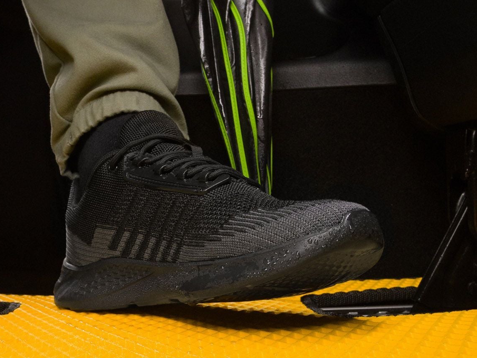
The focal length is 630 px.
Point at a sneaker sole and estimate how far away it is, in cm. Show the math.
Location: (227, 272)
Edge pixels: (54, 295), (383, 250)
Size in the image = sqrt((383 - 54)**2 + (295 - 250)**2) = 332 px
Real size ~ 27.0 cm
Distance = focal length * real size / size in the image = 630 * 27.0 / 332 = 51.2 cm
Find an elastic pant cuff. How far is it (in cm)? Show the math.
Location: (100, 115)
Edge pixels: (55, 148), (150, 95)
Size in the image = sqrt((150 - 55)**2 + (148 - 95)**2) = 109 px
Real size ~ 11.0 cm
Distance = focal length * real size / size in the image = 630 * 11.0 / 109 = 63.6 cm
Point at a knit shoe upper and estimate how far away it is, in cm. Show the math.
Location: (179, 204)
Edge pixels: (71, 194), (362, 207)
Size in the image = sqrt((362 - 71)**2 + (207 - 194)**2) = 291 px
Real size ~ 25.9 cm
Distance = focal length * real size / size in the image = 630 * 25.9 / 291 = 56.1 cm
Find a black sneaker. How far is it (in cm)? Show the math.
Location: (197, 230)
Edge pixels: (66, 217), (380, 250)
Size in the image = sqrt((380 - 66)**2 + (250 - 217)**2) = 316 px
Real size ~ 27.5 cm
Distance = focal length * real size / size in the image = 630 * 27.5 / 316 = 54.8 cm
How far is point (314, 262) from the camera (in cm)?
47.8
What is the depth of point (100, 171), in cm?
59.9
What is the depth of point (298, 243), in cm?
47.9
